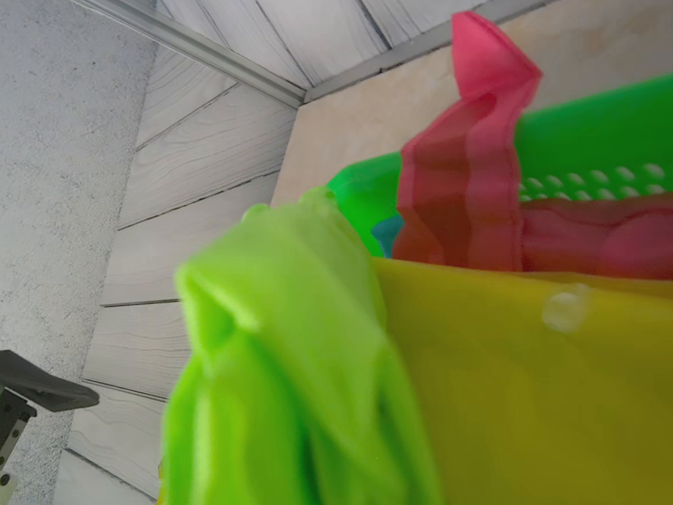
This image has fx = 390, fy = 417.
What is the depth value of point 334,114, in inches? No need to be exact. about 21 in
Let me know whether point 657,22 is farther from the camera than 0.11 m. yes
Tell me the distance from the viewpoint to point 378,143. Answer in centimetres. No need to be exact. about 41 cm
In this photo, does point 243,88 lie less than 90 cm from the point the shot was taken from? yes
